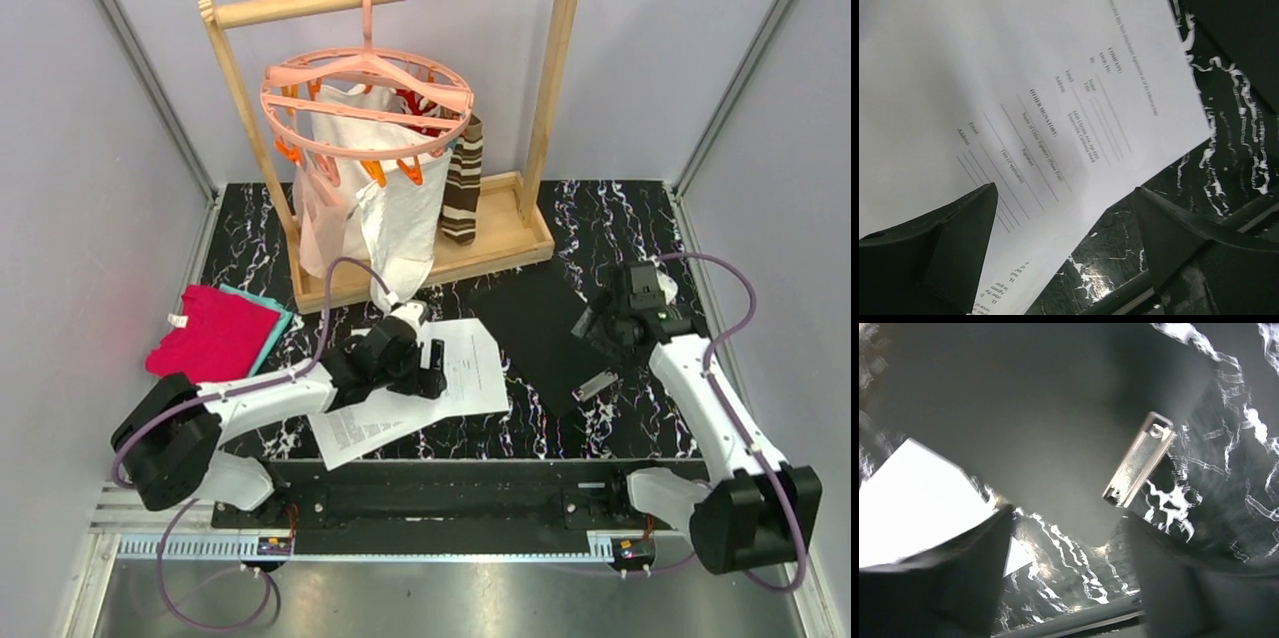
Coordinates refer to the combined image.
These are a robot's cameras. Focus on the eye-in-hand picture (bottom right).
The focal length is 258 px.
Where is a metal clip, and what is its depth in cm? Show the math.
Position in the image: (1139, 458)
Edge pixels: (1115, 506), (1165, 418)
Apparent size = sqrt((1165 - 1115)**2 + (506 - 418)**2) = 101 px
Real size ~ 10.1 cm
Depth = focal length * real size / apparent size = 258 * 10.1 / 101 = 25.8 cm
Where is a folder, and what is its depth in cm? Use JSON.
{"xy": [1023, 421], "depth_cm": 26.6}
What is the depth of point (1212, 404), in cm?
22.1
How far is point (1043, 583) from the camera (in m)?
0.336
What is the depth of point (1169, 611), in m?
0.080
